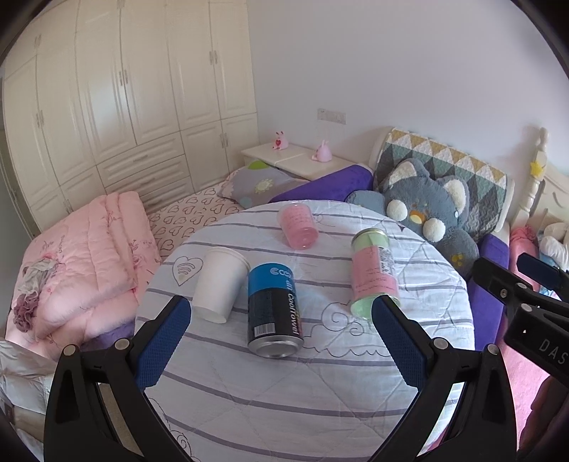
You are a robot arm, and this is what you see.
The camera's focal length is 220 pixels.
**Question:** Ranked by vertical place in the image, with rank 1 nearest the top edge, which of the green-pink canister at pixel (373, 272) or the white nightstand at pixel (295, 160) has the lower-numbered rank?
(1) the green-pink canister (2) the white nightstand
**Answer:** (2)

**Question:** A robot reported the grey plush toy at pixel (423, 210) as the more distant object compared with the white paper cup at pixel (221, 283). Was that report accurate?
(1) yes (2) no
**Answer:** (1)

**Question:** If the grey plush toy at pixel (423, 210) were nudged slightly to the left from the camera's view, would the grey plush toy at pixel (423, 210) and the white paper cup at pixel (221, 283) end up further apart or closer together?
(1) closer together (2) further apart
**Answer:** (1)

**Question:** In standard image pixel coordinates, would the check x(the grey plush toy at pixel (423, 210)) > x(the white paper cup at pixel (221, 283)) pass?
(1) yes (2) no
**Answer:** (1)

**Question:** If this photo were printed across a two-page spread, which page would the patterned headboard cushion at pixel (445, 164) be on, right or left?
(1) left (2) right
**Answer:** (2)

